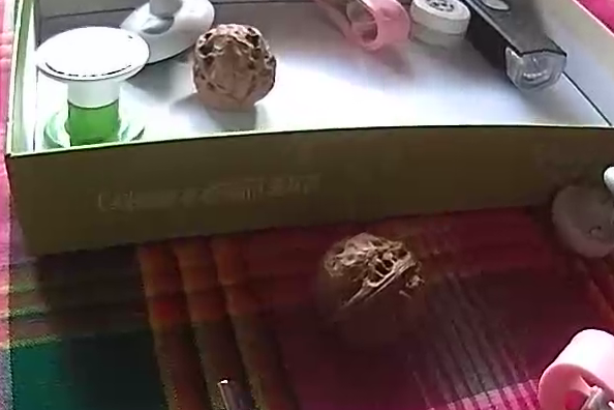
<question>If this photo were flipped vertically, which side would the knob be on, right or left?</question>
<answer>right</answer>
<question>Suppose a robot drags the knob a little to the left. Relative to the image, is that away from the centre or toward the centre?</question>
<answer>toward the centre</answer>
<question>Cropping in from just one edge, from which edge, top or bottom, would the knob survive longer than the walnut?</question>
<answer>top</answer>
